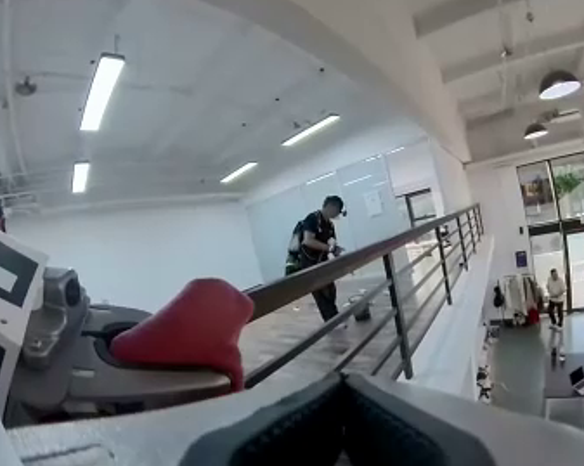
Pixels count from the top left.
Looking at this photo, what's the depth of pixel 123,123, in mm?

3974 millimeters.

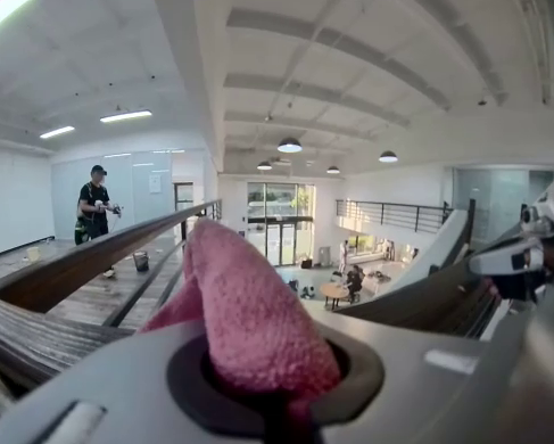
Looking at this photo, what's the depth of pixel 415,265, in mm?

2525 millimeters.

